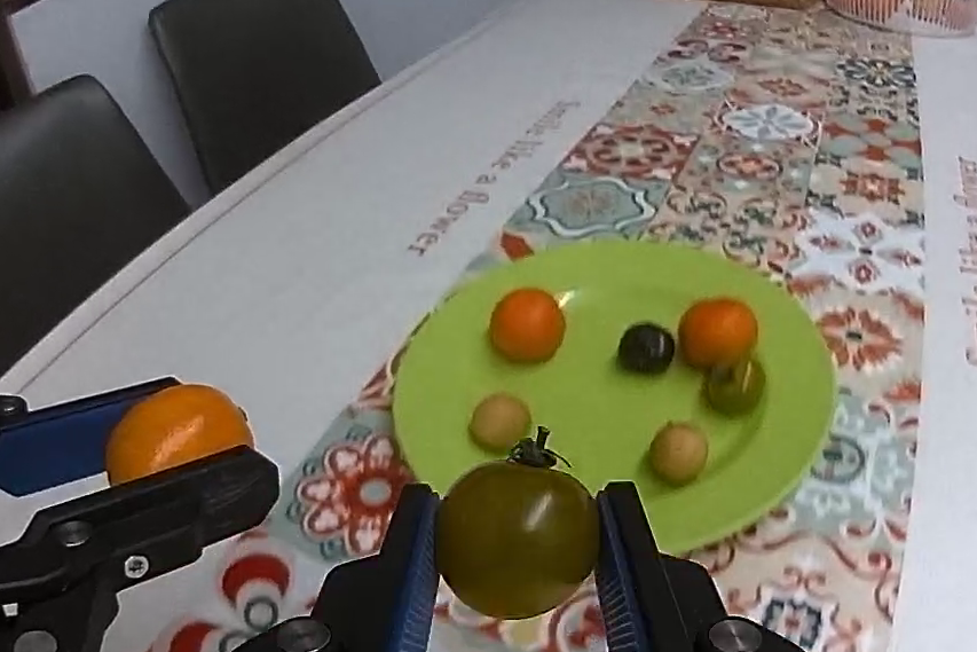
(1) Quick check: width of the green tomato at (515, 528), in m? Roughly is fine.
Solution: 0.03 m
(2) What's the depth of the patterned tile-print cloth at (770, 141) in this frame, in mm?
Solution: 558 mm
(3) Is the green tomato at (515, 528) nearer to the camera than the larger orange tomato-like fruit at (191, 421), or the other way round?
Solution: the green tomato
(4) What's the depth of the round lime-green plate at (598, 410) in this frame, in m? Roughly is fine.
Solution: 0.34 m
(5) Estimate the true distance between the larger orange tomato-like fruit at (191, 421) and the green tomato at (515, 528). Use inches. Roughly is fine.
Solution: 3 in
